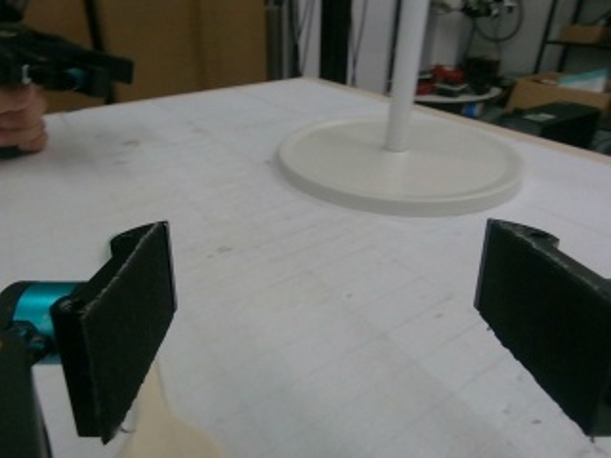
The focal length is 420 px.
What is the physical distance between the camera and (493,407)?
0.529ft

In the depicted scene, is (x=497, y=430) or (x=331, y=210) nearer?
(x=497, y=430)

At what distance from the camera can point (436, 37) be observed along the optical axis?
291.7 cm

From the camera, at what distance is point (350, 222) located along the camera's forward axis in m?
0.284

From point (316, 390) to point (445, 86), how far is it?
116.53 inches

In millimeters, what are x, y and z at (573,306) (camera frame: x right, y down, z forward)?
(48, 14, 76)

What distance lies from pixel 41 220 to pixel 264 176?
0.557 feet

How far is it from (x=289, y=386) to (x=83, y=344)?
0.118 m

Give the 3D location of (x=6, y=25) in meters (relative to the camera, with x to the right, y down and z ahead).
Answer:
(-0.249, -0.170, 0.330)

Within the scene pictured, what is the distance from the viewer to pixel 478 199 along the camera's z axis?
0.959ft

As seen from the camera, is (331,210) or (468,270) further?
(331,210)

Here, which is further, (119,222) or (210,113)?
(210,113)

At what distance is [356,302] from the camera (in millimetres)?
213

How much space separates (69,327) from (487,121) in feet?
9.868

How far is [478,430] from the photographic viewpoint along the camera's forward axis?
0.153 meters

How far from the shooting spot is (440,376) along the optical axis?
0.173 metres

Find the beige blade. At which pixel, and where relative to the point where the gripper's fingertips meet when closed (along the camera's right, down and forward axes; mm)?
[163,432], offset (-54, 66, 33)

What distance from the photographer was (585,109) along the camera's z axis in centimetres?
164.1
